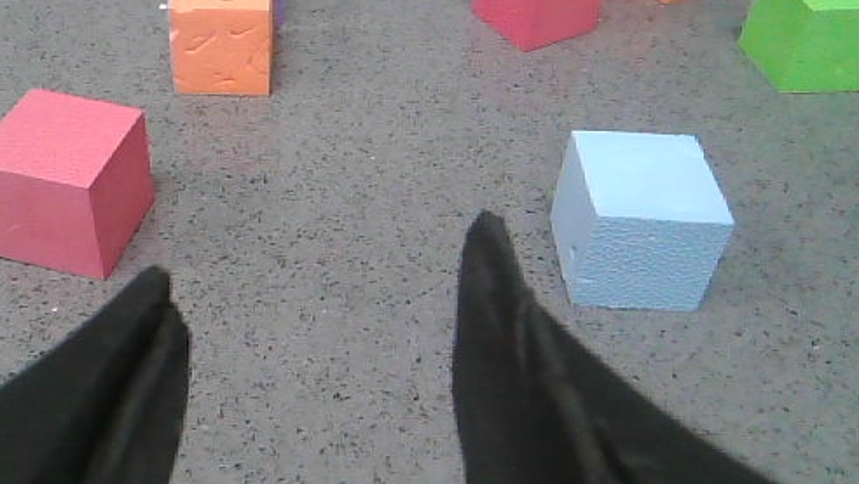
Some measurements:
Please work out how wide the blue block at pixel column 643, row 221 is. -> 8.7 cm
